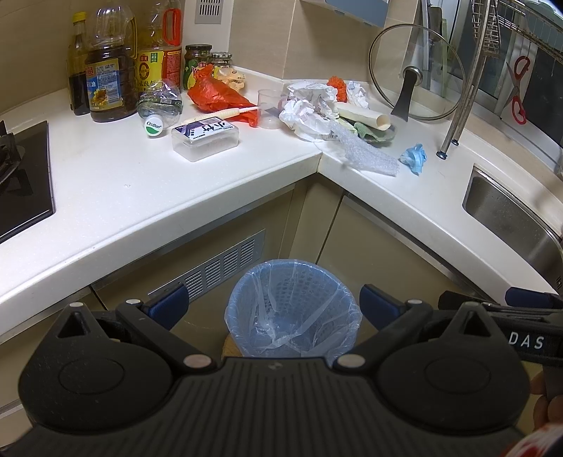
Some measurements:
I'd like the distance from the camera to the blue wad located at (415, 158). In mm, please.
roughly 396 millimetres
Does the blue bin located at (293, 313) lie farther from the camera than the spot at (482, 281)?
yes
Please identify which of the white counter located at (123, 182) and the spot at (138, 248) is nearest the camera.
the spot at (138, 248)
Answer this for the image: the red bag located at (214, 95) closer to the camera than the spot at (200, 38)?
yes
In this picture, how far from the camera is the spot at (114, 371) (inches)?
roughly 1.9 inches
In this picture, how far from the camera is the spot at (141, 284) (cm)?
roughly 30.5 centimetres
